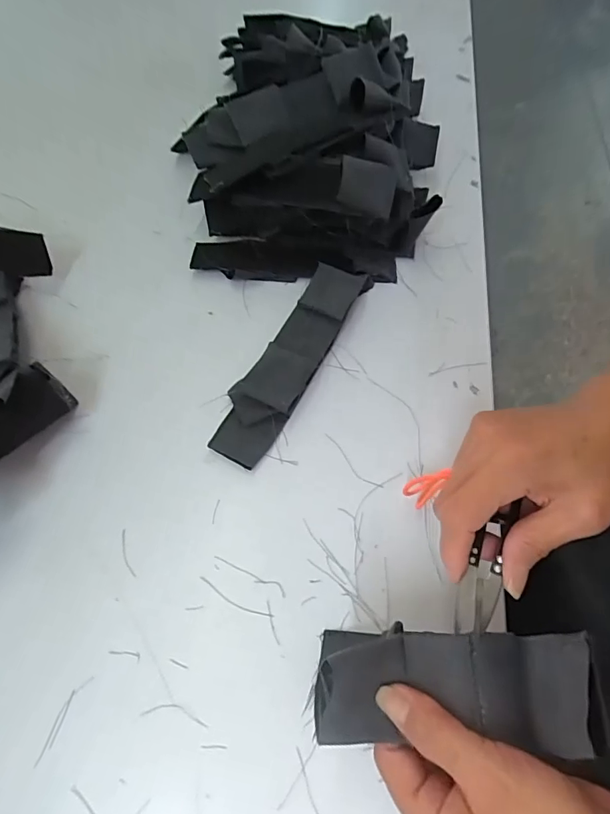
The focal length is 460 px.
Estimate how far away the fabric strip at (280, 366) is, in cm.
39.5
